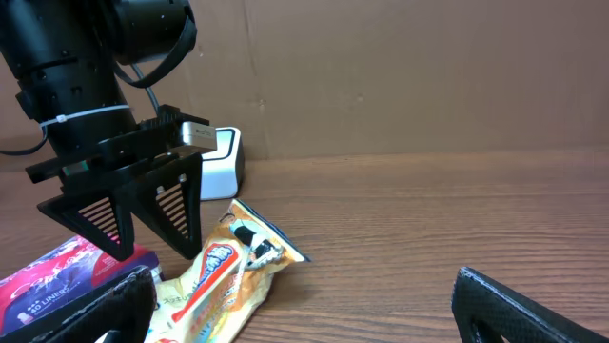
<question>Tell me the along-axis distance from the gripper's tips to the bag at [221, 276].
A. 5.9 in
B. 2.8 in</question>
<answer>A</answer>
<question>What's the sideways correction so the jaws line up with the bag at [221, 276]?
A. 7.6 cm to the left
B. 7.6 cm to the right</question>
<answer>A</answer>
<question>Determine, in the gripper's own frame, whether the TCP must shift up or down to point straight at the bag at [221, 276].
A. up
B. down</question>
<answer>B</answer>
